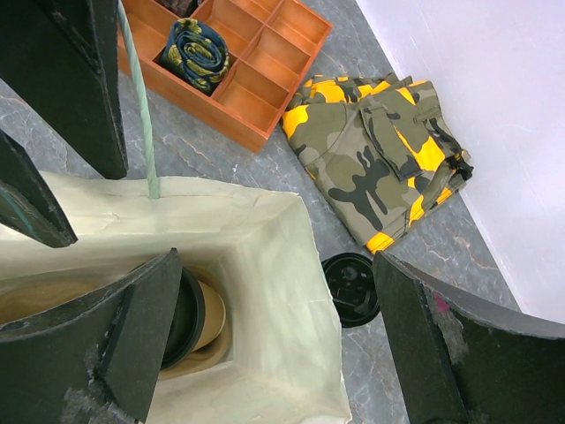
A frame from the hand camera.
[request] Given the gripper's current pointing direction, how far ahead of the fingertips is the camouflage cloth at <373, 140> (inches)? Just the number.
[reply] 13.6
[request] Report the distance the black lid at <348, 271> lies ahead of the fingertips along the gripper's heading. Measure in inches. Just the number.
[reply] 5.9
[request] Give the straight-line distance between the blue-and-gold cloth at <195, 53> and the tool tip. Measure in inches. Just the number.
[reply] 15.4
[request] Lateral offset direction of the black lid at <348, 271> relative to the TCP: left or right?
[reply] right
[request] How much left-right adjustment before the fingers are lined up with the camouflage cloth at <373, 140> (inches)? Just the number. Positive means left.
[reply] -5.8
